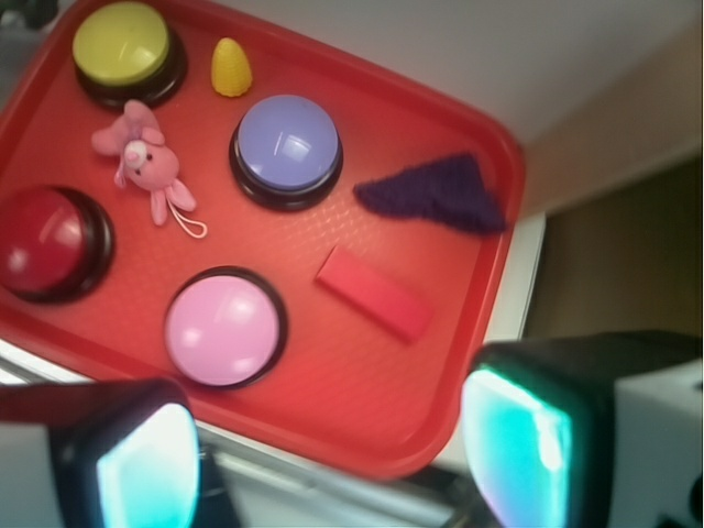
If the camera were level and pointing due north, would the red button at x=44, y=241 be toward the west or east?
west
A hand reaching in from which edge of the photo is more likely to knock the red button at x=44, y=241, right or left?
left
